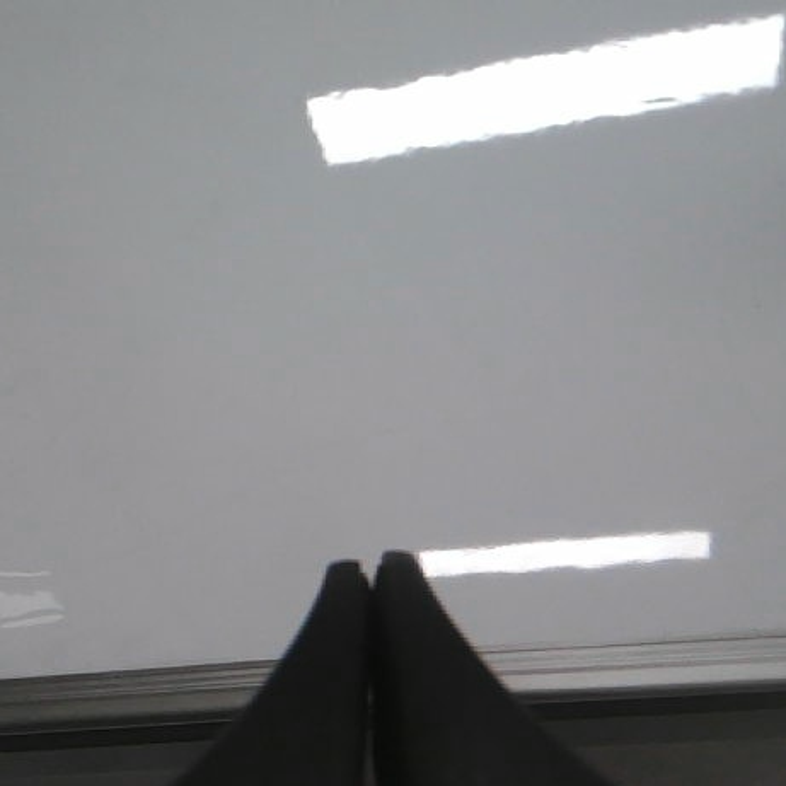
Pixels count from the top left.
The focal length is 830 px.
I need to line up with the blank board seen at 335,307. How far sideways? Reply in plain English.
The lateral offset of the blank board seen at 335,307 from the gripper fingertips is 0.014 meters left.

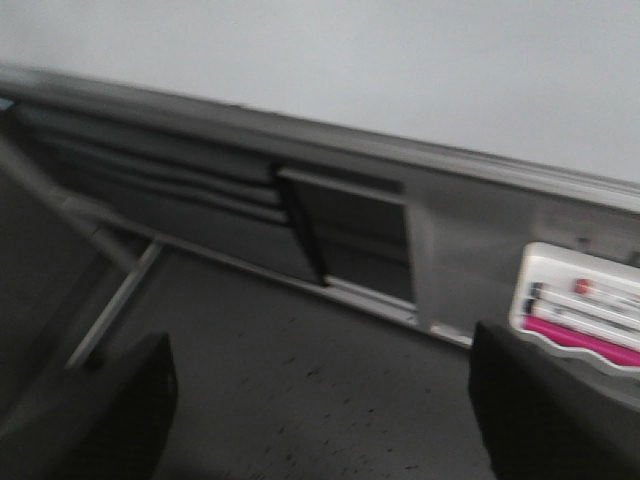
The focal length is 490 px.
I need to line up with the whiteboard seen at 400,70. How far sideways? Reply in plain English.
The lateral offset of the whiteboard seen at 400,70 from the gripper fingertips is 0.053 meters right.

